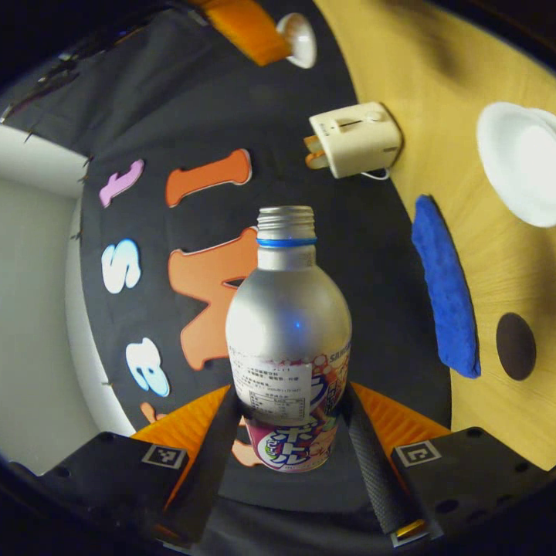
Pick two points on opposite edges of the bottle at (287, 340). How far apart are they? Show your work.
True size ≈ 5.7 cm
Opposite edges: (227, 340), (350, 340)
Apparent size = 350 − 227 = 123 px
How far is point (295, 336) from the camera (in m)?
0.10
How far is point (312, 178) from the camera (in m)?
0.58
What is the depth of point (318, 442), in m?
0.12
